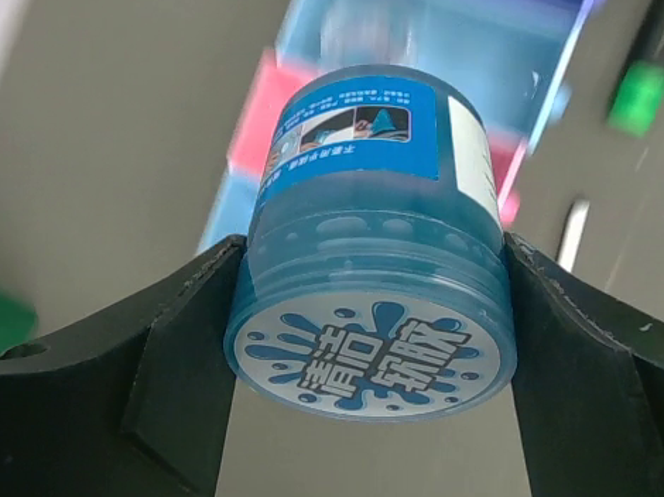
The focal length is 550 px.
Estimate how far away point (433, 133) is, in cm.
13.2
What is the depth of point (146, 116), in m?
0.42
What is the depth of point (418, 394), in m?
0.13
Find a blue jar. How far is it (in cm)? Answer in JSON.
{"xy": [372, 314], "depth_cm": 10.4}
